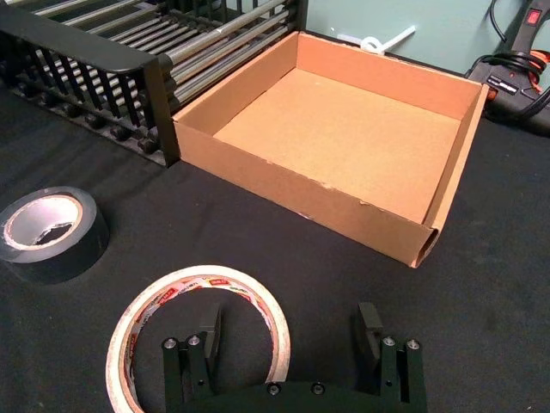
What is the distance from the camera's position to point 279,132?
307mm

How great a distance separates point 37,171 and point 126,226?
0.101 m

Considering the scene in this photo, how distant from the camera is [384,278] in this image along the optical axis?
211 millimetres

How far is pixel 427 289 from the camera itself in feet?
0.678

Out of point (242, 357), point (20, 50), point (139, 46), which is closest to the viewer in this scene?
point (242, 357)

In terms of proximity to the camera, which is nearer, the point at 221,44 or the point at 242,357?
the point at 242,357

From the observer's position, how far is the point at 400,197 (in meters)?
0.258

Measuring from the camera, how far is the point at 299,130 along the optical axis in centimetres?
31.0

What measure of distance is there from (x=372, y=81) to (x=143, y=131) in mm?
235

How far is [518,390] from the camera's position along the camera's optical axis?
17.1 cm

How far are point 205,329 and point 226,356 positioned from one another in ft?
0.089

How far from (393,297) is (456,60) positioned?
0.328 metres

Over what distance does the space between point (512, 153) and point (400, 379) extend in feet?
0.832

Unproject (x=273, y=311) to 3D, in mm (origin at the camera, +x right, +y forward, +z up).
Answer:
(-2, 187, -55)

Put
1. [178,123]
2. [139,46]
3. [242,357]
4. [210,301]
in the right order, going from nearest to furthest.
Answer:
[242,357]
[210,301]
[178,123]
[139,46]

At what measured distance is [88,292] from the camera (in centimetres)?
19.8

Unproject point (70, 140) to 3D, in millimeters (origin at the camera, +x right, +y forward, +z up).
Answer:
(-179, 291, 62)

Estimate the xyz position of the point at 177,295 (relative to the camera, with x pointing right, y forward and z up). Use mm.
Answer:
(-59, 200, -50)

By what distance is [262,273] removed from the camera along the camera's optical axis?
211mm

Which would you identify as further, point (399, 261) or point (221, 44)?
point (221, 44)

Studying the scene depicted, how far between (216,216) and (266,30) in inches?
8.11

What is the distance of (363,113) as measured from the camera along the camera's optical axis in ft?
1.092
